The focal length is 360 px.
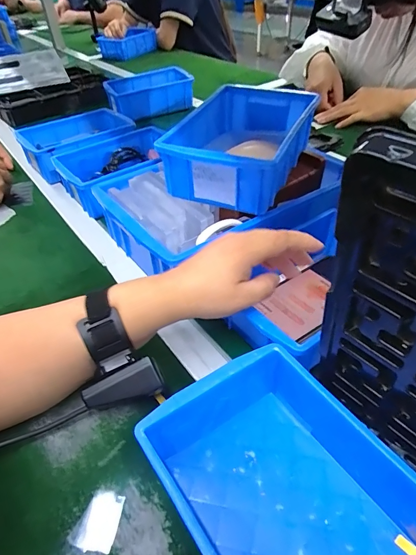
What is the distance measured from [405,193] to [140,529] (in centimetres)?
26.7

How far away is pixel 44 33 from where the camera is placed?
7.727 feet

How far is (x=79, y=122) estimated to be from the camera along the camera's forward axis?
76.7cm

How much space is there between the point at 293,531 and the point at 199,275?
0.199 metres

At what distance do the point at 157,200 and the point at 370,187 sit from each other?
0.335 meters

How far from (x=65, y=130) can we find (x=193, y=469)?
28.89 inches

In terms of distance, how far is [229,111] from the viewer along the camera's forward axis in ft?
1.705

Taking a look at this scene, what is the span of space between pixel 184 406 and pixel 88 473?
0.106 meters

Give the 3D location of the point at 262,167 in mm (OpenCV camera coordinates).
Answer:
(50, -102, 355)

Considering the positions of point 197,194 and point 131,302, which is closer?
point 131,302

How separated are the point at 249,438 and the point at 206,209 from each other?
26.8 centimetres

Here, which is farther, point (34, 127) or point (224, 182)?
point (34, 127)

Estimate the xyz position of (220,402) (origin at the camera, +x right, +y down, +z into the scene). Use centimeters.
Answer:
(0.9, 10.0, 27.2)

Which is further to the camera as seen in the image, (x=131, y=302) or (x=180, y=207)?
(x=180, y=207)

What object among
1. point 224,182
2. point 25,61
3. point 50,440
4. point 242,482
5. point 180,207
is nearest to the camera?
point 242,482

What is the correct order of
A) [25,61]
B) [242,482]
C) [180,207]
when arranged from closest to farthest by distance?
1. [242,482]
2. [180,207]
3. [25,61]

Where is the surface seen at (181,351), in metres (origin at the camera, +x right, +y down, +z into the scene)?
(-0.029, 0.080, 0.367)

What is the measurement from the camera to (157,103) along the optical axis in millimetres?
943

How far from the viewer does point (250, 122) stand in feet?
1.736

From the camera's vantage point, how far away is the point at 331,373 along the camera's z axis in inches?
10.44

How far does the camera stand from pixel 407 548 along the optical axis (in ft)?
0.728

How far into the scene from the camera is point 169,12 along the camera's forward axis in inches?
57.47

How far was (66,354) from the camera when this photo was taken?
0.285 m
